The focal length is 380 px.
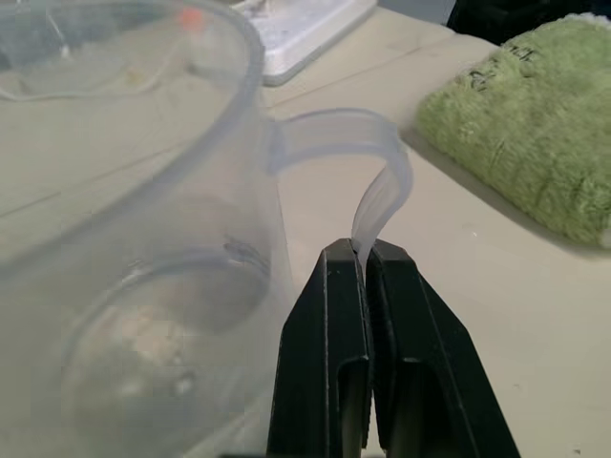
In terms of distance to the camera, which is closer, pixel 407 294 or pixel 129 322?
pixel 407 294

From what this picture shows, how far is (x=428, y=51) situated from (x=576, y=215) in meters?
0.23

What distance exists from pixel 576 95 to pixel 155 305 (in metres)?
0.23

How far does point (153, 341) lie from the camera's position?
14.6cm

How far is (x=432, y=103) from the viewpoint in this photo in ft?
0.72

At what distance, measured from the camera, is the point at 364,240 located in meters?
0.08

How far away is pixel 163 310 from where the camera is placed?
6.06 inches

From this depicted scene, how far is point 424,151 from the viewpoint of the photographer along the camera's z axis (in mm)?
226

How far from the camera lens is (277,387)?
0.06 meters

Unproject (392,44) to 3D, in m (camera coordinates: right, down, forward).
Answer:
(0.086, -0.171, 0.350)

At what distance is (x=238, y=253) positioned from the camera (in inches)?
6.54

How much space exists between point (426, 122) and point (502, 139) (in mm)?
43

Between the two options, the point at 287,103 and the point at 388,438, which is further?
the point at 287,103

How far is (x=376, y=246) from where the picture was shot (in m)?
0.08

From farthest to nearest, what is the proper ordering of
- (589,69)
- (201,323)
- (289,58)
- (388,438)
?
(289,58)
(589,69)
(201,323)
(388,438)

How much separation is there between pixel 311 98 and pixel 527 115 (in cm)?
14.8

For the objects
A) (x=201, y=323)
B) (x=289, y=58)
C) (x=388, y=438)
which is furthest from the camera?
(x=289, y=58)

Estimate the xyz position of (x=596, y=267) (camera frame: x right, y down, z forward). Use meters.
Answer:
(0.128, 0.017, 0.163)

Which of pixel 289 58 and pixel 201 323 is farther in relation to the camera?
pixel 289 58

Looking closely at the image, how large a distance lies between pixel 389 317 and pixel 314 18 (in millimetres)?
353

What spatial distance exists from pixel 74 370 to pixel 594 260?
8.55 inches

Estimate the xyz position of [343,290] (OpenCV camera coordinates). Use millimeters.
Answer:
(8, 11, 70)

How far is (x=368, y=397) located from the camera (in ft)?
0.21
